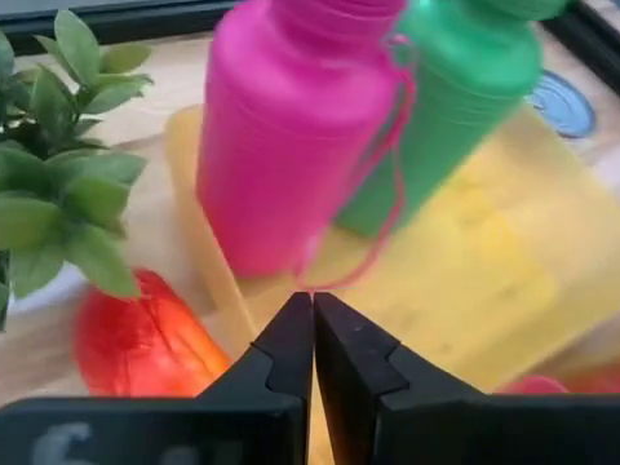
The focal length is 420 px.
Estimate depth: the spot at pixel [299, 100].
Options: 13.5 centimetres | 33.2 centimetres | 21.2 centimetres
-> 13.5 centimetres
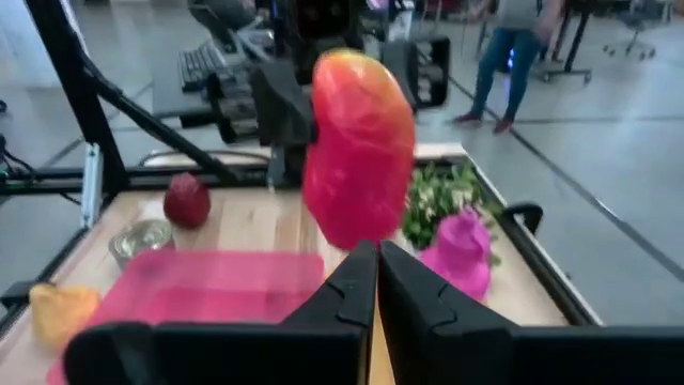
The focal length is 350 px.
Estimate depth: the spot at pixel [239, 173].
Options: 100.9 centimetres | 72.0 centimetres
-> 72.0 centimetres
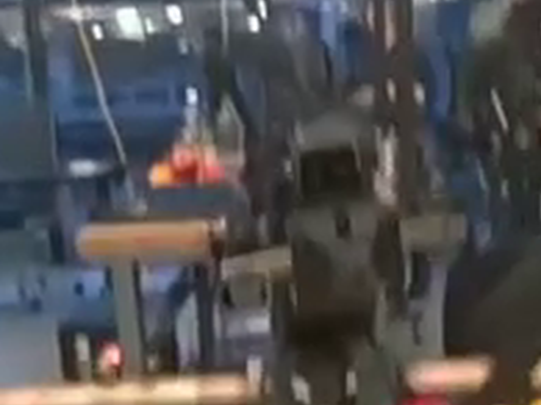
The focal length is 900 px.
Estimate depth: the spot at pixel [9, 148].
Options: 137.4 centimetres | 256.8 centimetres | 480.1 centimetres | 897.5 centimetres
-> 480.1 centimetres
